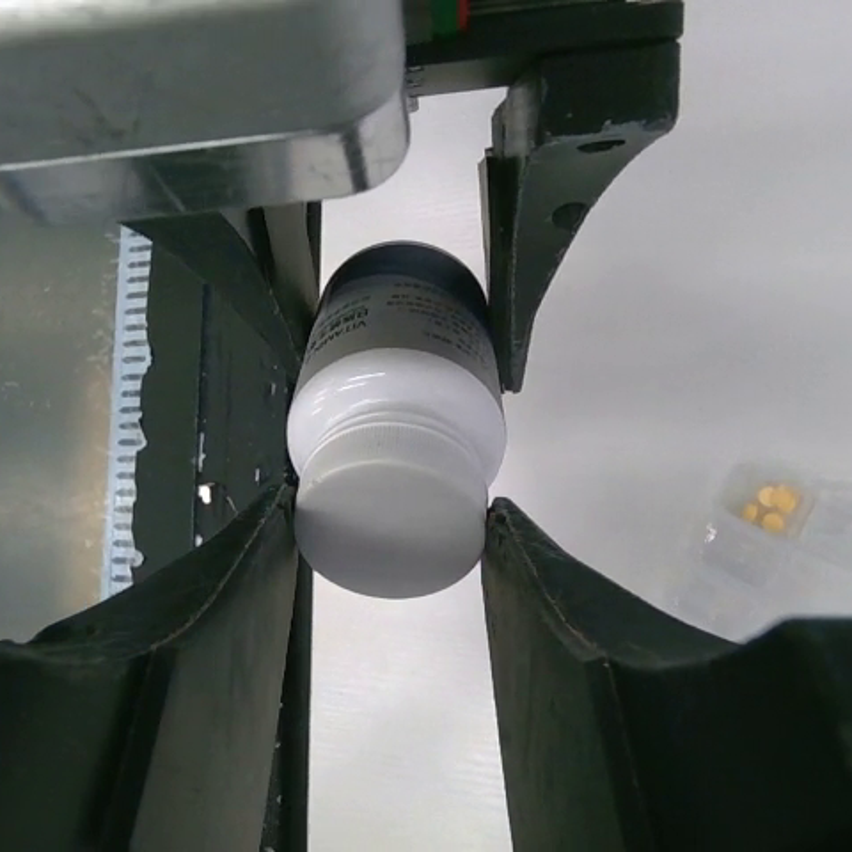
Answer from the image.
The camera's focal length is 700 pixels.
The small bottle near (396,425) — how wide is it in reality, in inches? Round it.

Approx. 2 inches.

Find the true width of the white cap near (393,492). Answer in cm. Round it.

Approx. 4 centimeters.

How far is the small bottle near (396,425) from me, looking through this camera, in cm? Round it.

Approx. 14 centimeters.

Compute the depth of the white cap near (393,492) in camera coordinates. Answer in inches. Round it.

Approx. 5 inches.

